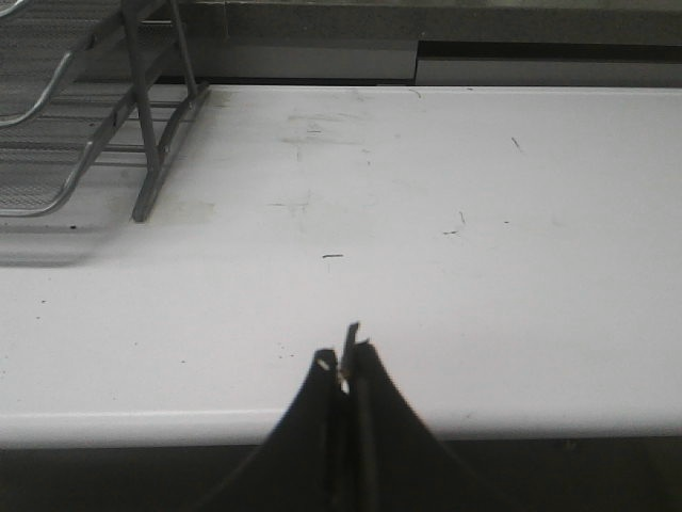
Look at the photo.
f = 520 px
**Question:** What is the distance between the camera and the surface at column 480, row 102 in meters?
**Answer:** 0.618

**Question:** What is the Euclidean distance between the surface at column 75, row 401 and the surface at column 282, row 494 in meters?
**Answer:** 0.260

**Question:** Of the surface at column 75, row 401 and the surface at column 146, row 118, which one is farther from the camera?
**Answer:** surface at column 146, row 118

**Question:** Give the depth of the surface at column 406, row 220 relative to the camera. Report lengths in meters.
**Answer:** 0.425

**Question:** Which object has the greater depth, the surface at column 282, row 494 or the surface at column 132, row 344?
**Answer:** surface at column 132, row 344

**Question:** Distance of the surface at column 456, row 141 from the lens in meters?
**Answer:** 0.540

